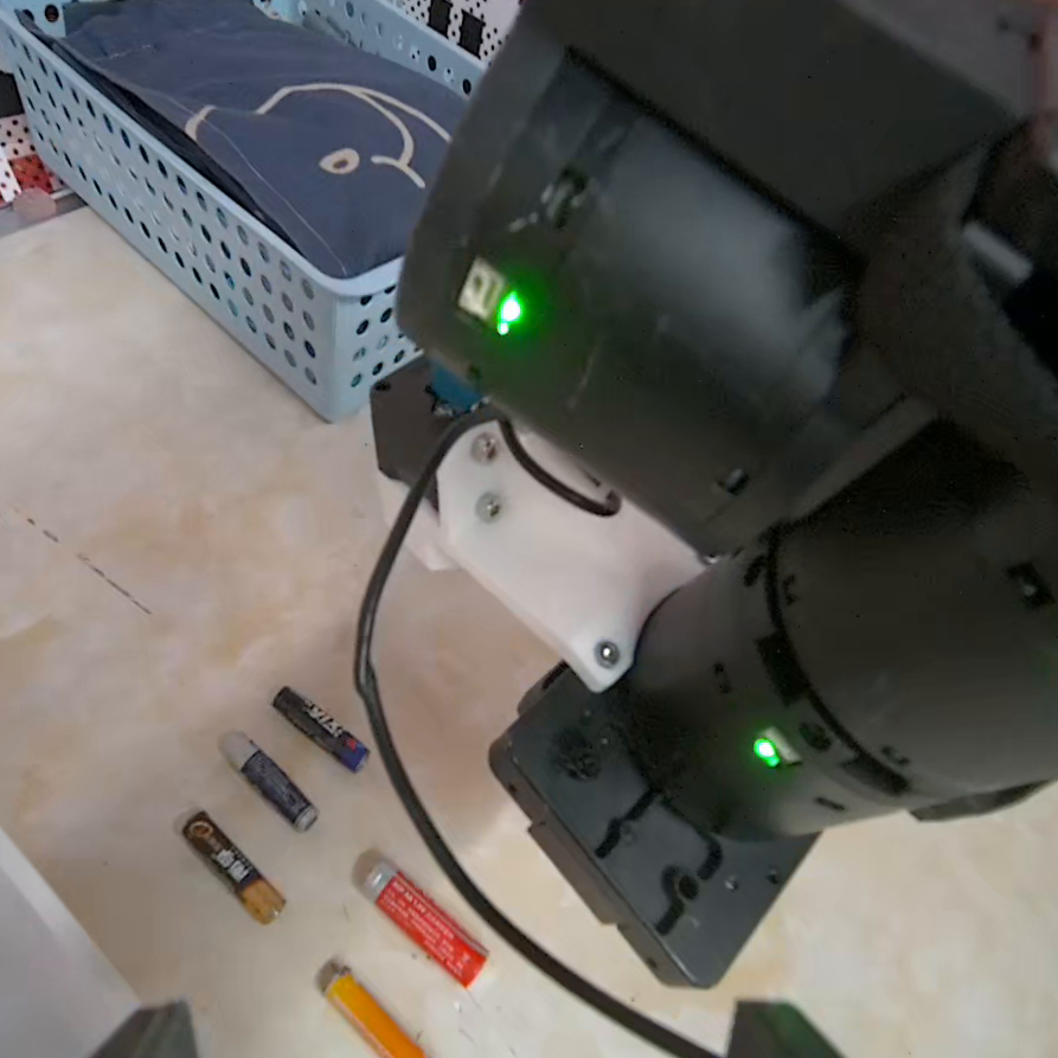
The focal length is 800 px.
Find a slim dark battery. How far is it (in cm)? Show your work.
Position in the image: (290, 704)
Opposite edges: (277, 693), (362, 761)
Size in pixels = √((362 − 277)² + (761 − 693)²) = 109 px
Physical size ≈ 4.2 cm
Distance = focal length × physical size / size in pixels = 800 × 4.2 / 109 = 30.8 cm
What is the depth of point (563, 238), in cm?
9.1
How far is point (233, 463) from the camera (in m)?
0.385
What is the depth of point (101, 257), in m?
0.452
